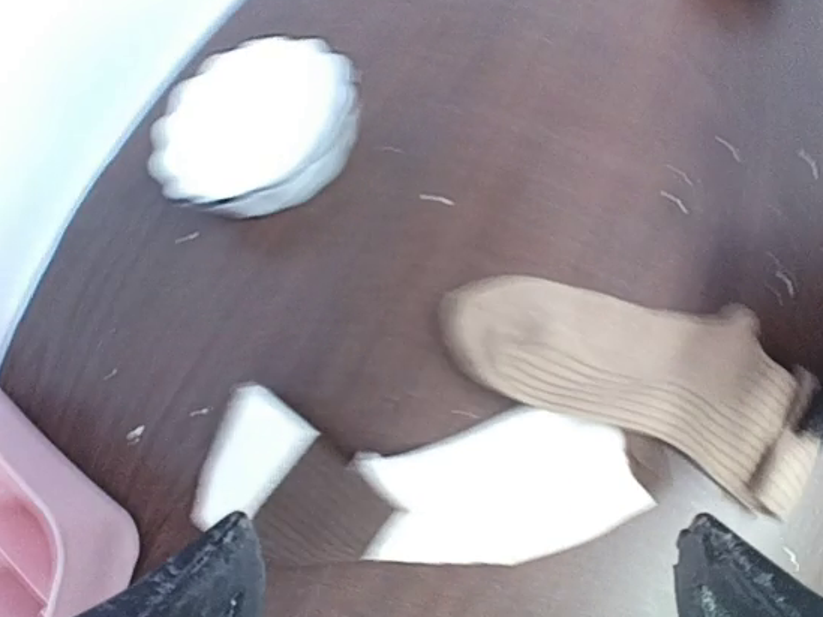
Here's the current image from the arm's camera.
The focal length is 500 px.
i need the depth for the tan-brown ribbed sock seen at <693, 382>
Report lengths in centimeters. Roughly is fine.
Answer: 27 cm
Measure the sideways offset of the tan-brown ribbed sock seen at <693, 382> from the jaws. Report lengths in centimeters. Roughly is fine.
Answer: Right: 13 cm
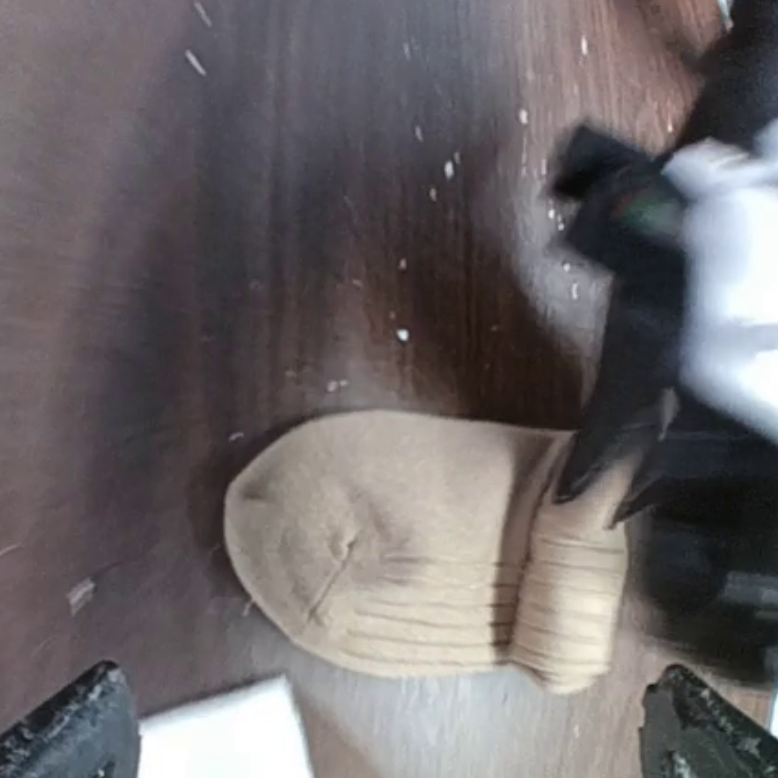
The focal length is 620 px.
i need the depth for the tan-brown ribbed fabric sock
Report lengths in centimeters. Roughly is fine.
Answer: 18 cm
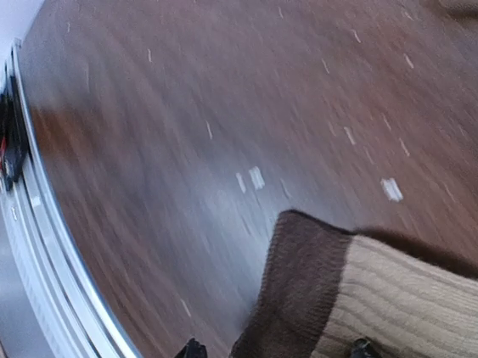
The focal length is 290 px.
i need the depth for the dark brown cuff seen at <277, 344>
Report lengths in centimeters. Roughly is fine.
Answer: 10 cm
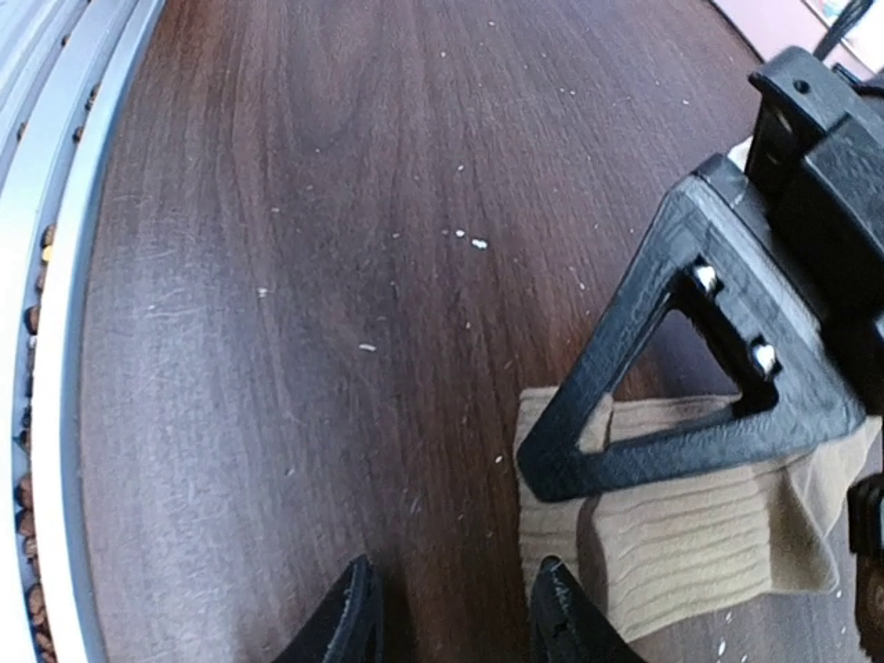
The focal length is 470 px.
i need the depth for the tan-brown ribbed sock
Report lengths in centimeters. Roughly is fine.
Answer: 13 cm
